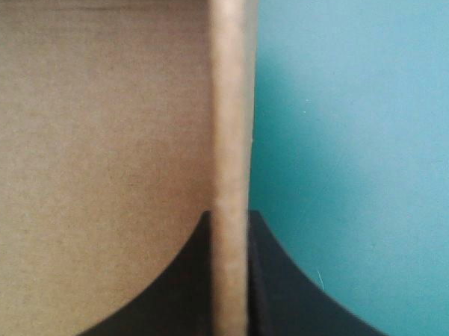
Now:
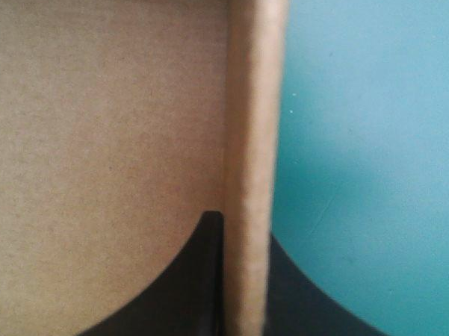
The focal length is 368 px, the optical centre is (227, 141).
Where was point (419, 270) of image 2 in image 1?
[397, 230]
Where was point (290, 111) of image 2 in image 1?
[306, 112]
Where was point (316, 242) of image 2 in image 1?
[321, 206]
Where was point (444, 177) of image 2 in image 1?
[414, 161]
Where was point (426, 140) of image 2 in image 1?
[400, 134]
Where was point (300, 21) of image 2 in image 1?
[314, 51]
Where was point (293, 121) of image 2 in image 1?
[308, 119]
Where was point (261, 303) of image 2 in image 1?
on the gripper
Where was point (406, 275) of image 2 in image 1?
[387, 233]
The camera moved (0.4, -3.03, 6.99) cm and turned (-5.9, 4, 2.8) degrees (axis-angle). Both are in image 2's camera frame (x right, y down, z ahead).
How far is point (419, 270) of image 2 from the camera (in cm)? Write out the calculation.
In image 1: (397, 230)
Lens distortion: small
Corrected for the turn = (397, 230) rotated by (5.9, -4, -2.8) degrees = (367, 181)
Shift in y = 181 - 270 = -89 px
Pixels from centre = 181 - 141 = 40 px
Depth = (focal length × move down - pixels from centre × move ahead) / shift = (368 × (-3.03) - 40 × 6.99) / (-89) = (-1115.04 - 279.6) / (-89) = -1394.64 / (-89) = 15.7 cm
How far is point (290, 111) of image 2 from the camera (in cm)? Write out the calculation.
In image 1: (306, 112)
Lens distortion: small
Corrected for the turn = (306, 112) rotated by (5.9, -4, -2.8) degrees = (278, 71)
Shift in y = 71 - 111 = -40 px
Pixels from centre = 71 - 141 = -70 px
Depth = (focal length × move down - pixels from centre × move ahead) / shift = (368 × (-3.03) - (-70) × 6.99) / (-40) = (-1115.04 - (-489.3)) / (-40) = -625.74 / (-40) = 15.6 cm
